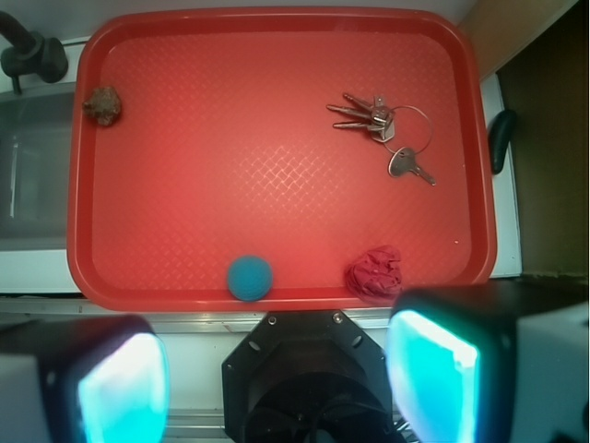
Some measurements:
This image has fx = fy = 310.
Find the depth of the big tray located at (276, 156). -> 12.2 in
Let me check the distance from the big tray located at (276, 156) to the blue ball located at (250, 279). -> 5.0 in
How far does the camera sit from the paper located at (374, 273)? -> 10.9 in
Depth reading at the blue ball located at (250, 279)? -> 10.6 in
Quick one: depth of the brown rock located at (102, 106)? -> 11.7 in
